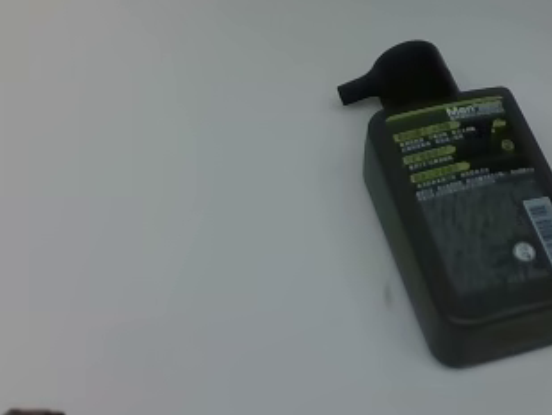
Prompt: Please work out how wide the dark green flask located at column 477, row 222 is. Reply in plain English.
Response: The dark green flask located at column 477, row 222 measures 67 mm across.

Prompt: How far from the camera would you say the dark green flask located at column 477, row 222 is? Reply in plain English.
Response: The distance between the lens and the dark green flask located at column 477, row 222 is 395 mm.

